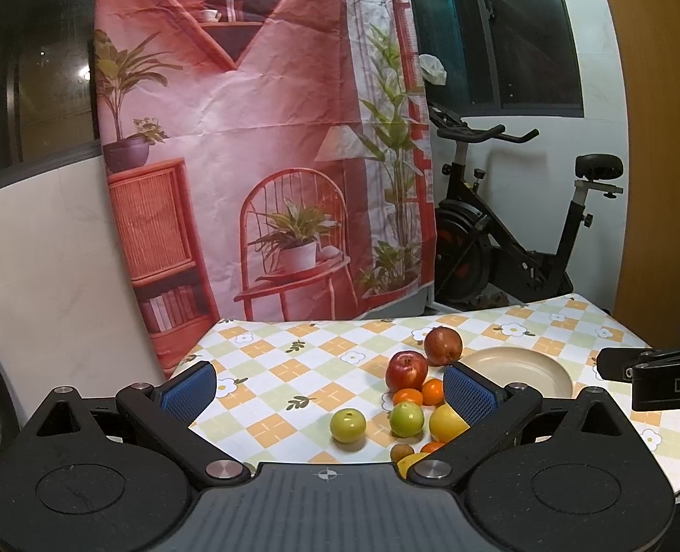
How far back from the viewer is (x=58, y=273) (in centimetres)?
89.5

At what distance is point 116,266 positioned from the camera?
102.0 cm

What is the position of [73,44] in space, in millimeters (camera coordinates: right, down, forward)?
(-947, -847, 790)

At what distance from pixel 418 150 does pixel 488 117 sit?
51.3cm

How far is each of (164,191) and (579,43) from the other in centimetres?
169.5

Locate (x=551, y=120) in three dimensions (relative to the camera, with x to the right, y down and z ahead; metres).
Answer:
(0.954, -0.701, 1.282)

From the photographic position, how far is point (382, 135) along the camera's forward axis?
1.260 metres

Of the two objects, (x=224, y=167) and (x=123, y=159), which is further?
(x=224, y=167)

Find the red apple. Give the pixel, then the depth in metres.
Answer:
(407, 369), 0.487 metres

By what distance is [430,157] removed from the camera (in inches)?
56.95

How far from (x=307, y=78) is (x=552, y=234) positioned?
1260 millimetres

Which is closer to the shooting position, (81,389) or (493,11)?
(81,389)

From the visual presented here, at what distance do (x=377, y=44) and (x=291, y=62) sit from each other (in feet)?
1.367

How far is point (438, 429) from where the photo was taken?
0.386 m

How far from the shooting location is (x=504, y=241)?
4.588ft

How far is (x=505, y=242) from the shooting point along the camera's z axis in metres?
1.387

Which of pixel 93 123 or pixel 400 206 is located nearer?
pixel 93 123

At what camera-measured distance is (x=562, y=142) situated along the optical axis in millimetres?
1276
